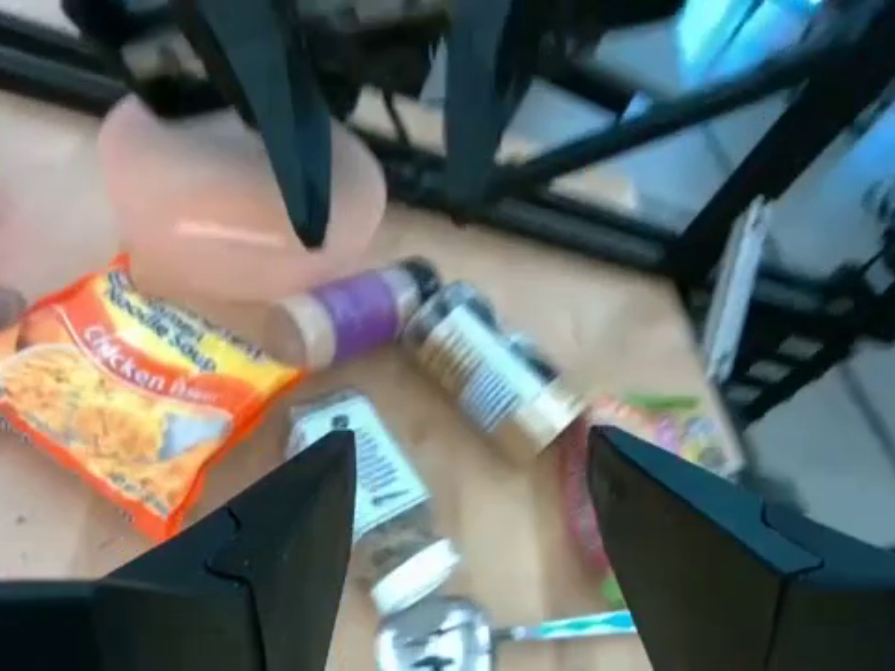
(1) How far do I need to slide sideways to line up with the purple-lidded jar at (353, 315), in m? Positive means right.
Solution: -0.045
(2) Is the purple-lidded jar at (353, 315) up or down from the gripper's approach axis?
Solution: down
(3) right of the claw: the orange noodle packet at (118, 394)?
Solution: No.
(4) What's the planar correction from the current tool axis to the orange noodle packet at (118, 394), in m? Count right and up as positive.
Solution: [-0.146, -0.062]
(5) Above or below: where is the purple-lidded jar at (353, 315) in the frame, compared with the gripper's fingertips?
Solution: Above.
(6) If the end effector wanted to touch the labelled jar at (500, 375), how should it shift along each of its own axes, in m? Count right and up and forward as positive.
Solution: [+0.040, -0.082, +0.224]
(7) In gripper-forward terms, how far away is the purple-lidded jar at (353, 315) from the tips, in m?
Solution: 0.239
